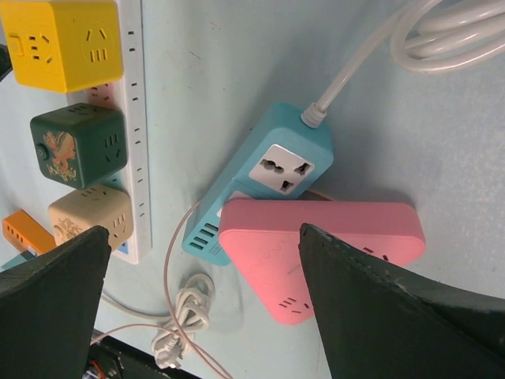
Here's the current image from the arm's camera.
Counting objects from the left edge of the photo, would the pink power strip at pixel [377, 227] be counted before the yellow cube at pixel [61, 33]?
No

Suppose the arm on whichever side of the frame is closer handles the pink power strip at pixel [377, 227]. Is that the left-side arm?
No

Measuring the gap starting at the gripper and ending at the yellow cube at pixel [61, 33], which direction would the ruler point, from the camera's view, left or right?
Left

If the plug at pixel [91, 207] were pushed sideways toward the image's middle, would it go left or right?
Right

